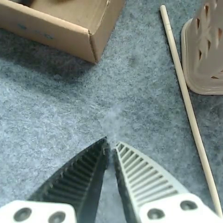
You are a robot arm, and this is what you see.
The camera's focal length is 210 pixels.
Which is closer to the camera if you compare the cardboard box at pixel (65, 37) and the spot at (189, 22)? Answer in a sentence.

Out of the cardboard box at pixel (65, 37) and the spot at (189, 22), closest to the camera is the cardboard box at pixel (65, 37).

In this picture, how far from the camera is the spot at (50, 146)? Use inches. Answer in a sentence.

The range from the camera to the spot at (50, 146) is 7.1 inches.

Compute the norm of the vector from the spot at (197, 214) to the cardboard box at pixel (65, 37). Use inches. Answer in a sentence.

Going straight from the spot at (197, 214) to the cardboard box at pixel (65, 37) covers 5.5 inches.

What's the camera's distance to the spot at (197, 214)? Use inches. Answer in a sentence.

In camera coordinates, the spot at (197, 214) has a depth of 2.8 inches.

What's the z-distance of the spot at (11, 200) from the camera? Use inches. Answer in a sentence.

The estimated depth of the spot at (11, 200) from the camera is 6.9 inches.

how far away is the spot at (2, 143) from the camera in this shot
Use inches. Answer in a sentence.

The z-distance from the camera to the spot at (2, 143) is 7.1 inches.

